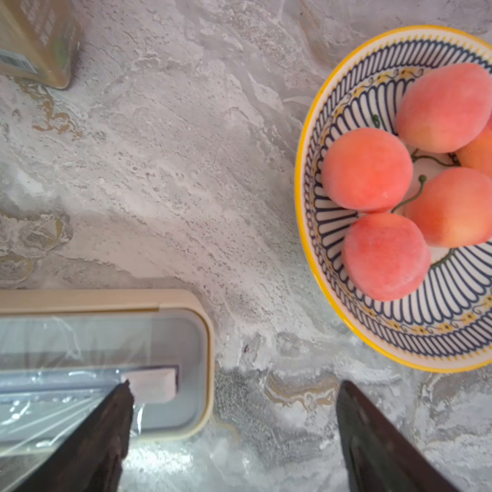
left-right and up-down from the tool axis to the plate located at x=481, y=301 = Right by 7.3 inches, down by 1.6 inches
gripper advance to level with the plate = 4.1 inches
